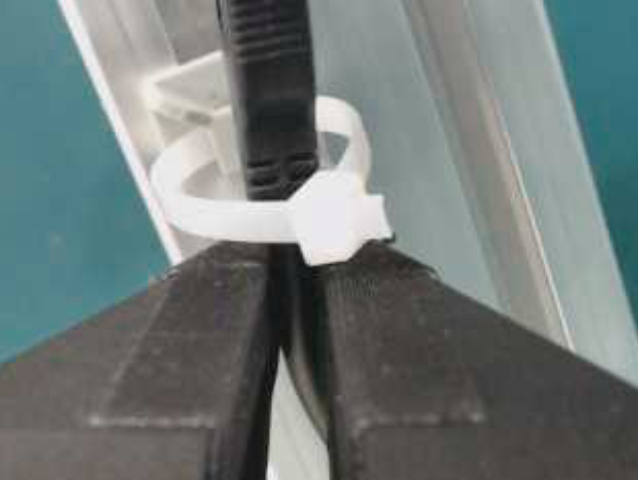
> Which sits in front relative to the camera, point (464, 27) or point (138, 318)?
Point (464, 27) and point (138, 318) differ in depth, and the closer of them is point (138, 318).
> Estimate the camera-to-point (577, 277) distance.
The distance between the lens and point (577, 277) is 19.9 centimeters.
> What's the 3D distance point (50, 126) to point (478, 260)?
The distance of point (50, 126) from point (478, 260) is about 6.5 centimeters.
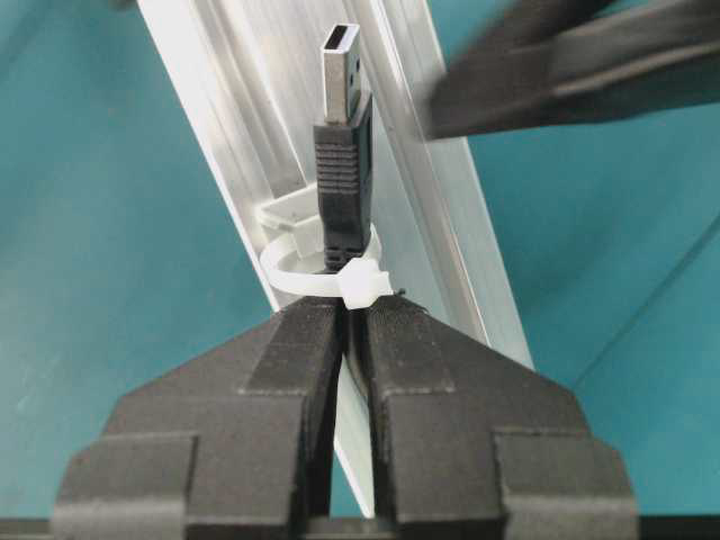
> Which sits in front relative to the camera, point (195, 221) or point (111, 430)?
Point (195, 221) and point (111, 430) differ in depth, and the closer of them is point (111, 430).
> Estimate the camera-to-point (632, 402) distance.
The distance between the lens and point (632, 402) is 24.6 centimeters.
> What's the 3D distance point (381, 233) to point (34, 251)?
The distance of point (381, 233) from point (34, 251) is about 8.9 centimeters.
